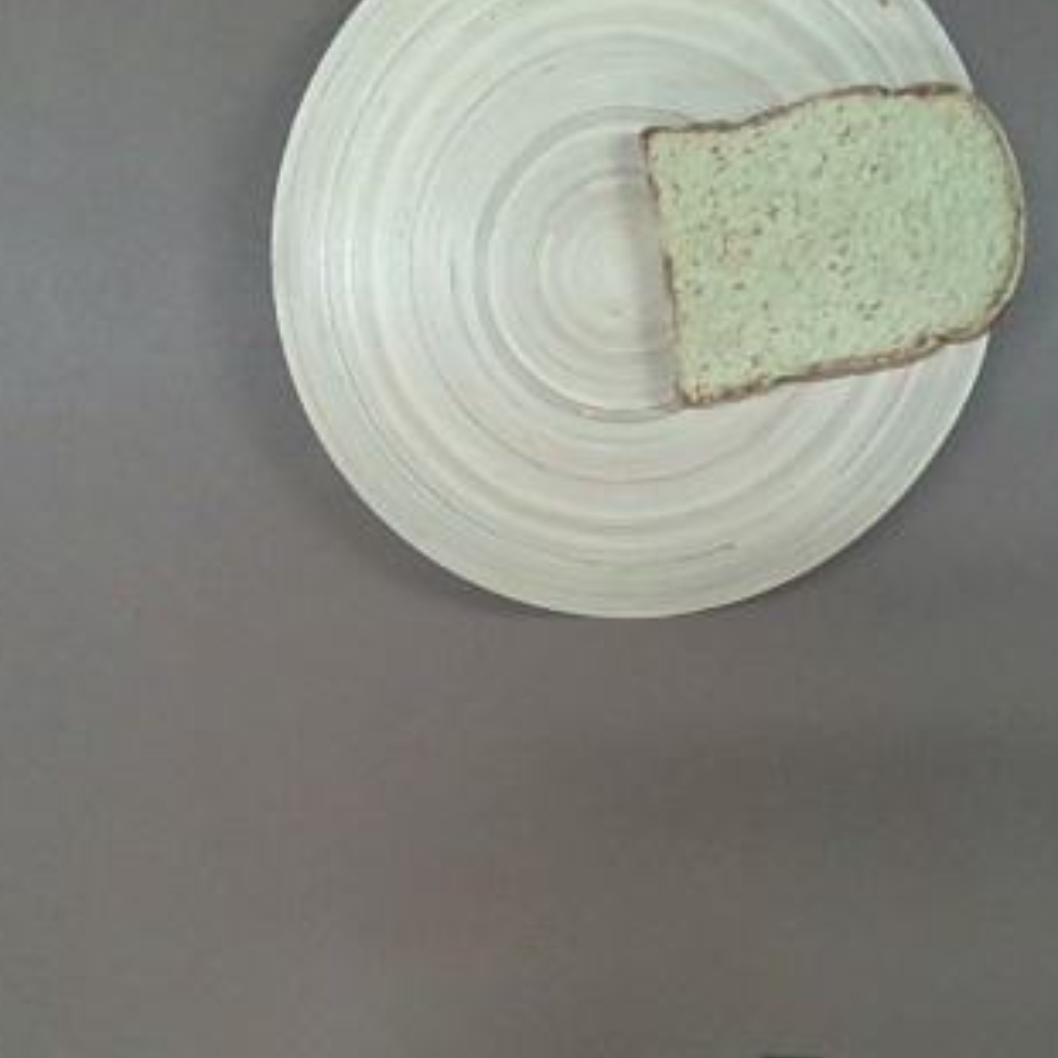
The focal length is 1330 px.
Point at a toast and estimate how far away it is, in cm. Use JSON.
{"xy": [841, 240], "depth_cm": 54.1}
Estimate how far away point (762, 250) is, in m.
0.549
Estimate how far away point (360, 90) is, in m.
0.546
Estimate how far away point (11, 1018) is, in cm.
64.8
